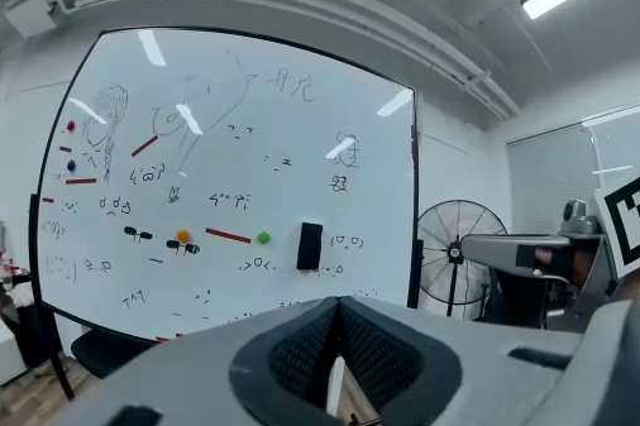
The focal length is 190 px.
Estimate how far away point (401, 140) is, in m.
0.609
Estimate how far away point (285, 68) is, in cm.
48.1
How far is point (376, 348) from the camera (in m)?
0.072
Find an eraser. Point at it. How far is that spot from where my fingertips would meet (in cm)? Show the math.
Where the fingertips would meet: pixel (347, 291), depth: about 11.0 cm
Eraser: pixel (309, 244), depth: about 44.2 cm
Forward = object depth - fingertip depth = 44.2 - 11.0 = 33.2 cm
Right of the fingertips: about -6.8 cm
Down from the fingertips: about 4.2 cm
Total distance = sqrt(forward^2 + right^2 + down^2) = sqrt(33.2^2 + (-6.8)^2 + 4.2^2) = 34.1 cm
